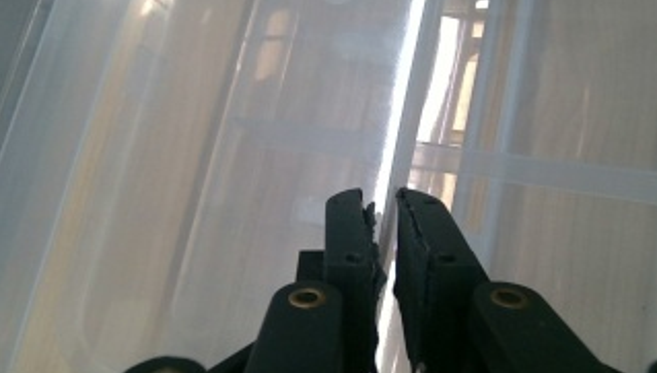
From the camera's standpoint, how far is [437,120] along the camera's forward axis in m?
0.27

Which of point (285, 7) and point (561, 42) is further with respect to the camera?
point (285, 7)

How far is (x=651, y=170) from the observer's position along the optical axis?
9.26 inches

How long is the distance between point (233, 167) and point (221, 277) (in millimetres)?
72

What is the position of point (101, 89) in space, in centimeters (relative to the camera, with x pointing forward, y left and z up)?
(34.1, 17.1, 7.3)

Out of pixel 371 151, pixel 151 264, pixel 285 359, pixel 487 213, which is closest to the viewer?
pixel 285 359

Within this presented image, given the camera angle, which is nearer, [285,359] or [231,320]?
[285,359]

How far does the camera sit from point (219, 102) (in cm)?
31.3

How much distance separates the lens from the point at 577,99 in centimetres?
25.4

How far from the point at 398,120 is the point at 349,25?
74mm

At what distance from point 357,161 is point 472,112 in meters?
0.07

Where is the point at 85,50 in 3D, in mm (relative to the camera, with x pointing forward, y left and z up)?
(350, 188, 105)

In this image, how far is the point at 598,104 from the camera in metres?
0.25

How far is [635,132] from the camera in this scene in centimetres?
24.2

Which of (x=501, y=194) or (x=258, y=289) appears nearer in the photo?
(x=501, y=194)

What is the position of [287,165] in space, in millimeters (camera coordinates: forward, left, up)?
(289, 26, 13)

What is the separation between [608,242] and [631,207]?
22mm

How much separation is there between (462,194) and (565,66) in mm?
96

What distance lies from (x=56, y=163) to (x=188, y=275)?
0.463 feet

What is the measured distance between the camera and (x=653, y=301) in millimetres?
221

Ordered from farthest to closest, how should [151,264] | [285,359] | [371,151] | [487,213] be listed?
[151,264] > [371,151] > [487,213] > [285,359]

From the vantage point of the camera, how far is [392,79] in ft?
0.92

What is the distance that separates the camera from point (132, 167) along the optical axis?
321 mm
